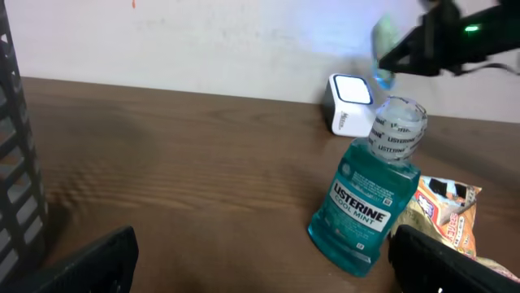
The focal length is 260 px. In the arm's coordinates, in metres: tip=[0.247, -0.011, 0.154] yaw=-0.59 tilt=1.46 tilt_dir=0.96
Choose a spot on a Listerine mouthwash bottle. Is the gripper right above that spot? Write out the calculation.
Listerine mouthwash bottle: at (372, 188)
Going straight down, the gripper lands: below the image
Gap right in the image ≈ 0.102 m
Gap up in the image ≈ 0.106 m
Image right, in the arm's axes = (cos(yaw), sin(yaw)) = (cos(-0.59), sin(-0.59)) = (0.831, -0.556)
Image up, in the arm's axes = (-sin(yaw), cos(yaw)) = (0.556, 0.831)
Move = gap right × image right + gap up × image up = 0.102 × (0.831, -0.556) + 0.106 × (0.556, 0.831) = (0.144, 0.031) m
Goal = tip + move = (0.247, -0.011) + (0.144, 0.031) = (0.391, 0.020) m
Length of the move = √(0.144² + 0.031²) = 0.147 m
Lined up (within 0.02 m)? 0.147 ≥ 0.02, so no
